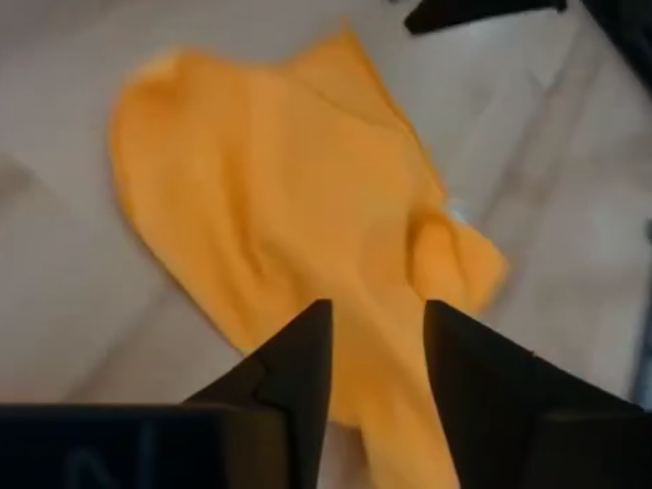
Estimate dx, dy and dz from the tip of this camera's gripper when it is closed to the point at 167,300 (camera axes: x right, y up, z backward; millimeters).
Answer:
(-81, -4, -79)

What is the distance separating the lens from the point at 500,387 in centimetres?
6.5

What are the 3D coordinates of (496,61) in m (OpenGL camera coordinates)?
(0.132, 0.142, -0.335)

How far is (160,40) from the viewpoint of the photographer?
21.1 cm

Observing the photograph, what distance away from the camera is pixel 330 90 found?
0.835 ft

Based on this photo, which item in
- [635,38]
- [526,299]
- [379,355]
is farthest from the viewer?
[635,38]

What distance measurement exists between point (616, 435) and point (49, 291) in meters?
0.184

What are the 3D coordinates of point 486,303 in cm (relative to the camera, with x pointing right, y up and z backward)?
(10.3, -3.8, -27.6)

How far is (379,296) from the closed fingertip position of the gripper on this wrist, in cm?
12.4

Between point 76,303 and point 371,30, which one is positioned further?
point 371,30

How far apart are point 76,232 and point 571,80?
41.0 centimetres

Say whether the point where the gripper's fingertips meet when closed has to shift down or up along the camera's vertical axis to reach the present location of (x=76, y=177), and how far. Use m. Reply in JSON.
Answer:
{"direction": "up", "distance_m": 0.047}

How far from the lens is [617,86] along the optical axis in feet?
1.434

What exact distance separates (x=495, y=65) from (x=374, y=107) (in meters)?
0.133

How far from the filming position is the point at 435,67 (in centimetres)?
29.9

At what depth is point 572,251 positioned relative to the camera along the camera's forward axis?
33.2 centimetres

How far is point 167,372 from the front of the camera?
182 millimetres

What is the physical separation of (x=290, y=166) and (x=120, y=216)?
0.277 ft

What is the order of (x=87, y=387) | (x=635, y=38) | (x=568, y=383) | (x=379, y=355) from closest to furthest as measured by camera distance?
(x=568, y=383) → (x=87, y=387) → (x=379, y=355) → (x=635, y=38)

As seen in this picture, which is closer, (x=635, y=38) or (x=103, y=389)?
(x=103, y=389)

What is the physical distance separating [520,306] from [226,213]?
20.4 centimetres

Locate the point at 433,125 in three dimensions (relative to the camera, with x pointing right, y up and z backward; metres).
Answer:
(0.071, 0.078, -0.287)

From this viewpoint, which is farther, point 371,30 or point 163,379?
point 371,30

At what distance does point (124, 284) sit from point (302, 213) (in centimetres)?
8.9

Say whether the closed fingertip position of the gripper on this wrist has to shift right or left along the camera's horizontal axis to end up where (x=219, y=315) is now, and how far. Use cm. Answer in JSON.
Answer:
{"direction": "left", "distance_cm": 6.1}

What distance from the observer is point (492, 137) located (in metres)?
0.313

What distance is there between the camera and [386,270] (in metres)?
0.241
